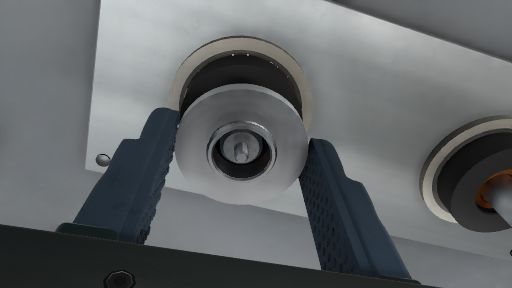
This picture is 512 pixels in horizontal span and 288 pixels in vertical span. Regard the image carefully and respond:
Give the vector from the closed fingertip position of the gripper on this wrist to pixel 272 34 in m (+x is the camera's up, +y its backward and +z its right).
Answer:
(0.052, -0.017, 0.014)

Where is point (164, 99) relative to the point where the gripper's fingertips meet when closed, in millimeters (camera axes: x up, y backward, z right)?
(23, -31, -41)

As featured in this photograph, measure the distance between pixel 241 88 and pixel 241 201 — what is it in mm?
53

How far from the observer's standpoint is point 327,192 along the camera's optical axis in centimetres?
12.1

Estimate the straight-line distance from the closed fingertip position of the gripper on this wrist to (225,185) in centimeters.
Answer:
2.0

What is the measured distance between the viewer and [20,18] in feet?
0.56

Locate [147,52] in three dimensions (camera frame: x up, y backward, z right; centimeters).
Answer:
(4.4, -17.2, -5.2)

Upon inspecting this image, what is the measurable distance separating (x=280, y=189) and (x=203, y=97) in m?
0.05

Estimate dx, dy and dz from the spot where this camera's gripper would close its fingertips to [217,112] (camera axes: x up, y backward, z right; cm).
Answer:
(1.2, 1.4, -0.9)

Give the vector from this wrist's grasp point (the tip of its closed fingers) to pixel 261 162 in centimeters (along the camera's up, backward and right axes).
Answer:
(-0.8, -0.3, 0.8)

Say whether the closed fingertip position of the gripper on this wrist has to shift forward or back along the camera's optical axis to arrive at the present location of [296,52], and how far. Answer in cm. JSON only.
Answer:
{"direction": "forward", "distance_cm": 2.2}

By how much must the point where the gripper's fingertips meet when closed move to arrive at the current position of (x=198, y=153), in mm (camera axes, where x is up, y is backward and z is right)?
(-4, 6, -18)

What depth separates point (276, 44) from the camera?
0.17 m

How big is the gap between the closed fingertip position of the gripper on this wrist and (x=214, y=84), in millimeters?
30

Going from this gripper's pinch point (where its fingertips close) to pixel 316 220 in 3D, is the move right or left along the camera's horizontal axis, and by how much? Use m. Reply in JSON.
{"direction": "right", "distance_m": 0.027}

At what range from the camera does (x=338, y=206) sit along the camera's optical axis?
11.2 cm

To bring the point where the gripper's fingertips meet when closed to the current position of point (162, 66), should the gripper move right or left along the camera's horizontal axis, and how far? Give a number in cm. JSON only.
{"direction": "left", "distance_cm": 4.0}

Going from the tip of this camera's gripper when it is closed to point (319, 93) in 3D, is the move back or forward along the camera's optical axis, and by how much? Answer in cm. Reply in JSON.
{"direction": "forward", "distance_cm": 3.3}

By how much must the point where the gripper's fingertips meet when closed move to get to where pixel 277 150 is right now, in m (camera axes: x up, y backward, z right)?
(-0.003, 0.005, 0.015)

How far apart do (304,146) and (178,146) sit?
0.169ft
